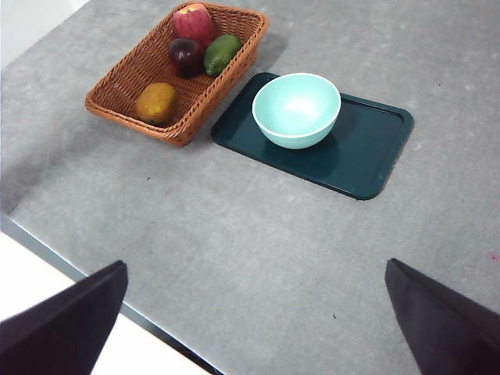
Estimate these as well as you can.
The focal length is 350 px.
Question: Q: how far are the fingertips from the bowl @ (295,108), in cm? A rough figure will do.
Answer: About 43 cm.

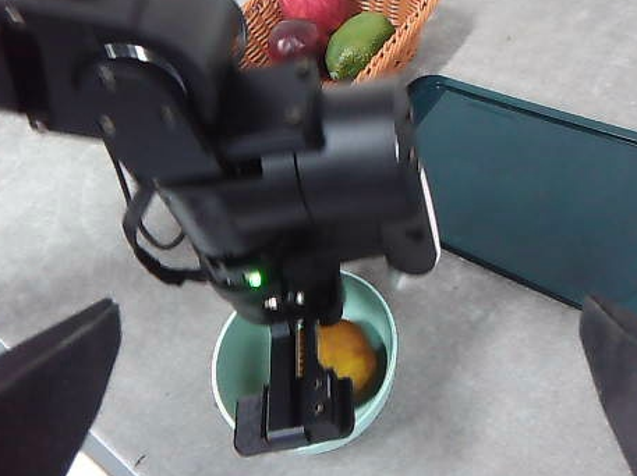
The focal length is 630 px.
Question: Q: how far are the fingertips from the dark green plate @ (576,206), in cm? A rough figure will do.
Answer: About 39 cm.

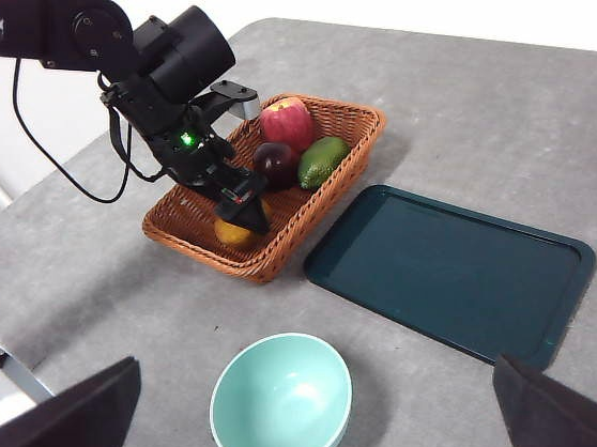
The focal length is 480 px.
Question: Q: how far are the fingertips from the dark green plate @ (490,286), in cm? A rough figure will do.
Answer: About 39 cm.

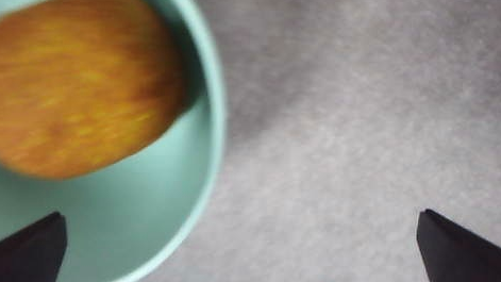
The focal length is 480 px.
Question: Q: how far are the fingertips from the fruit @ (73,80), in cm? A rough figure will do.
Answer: About 6 cm.

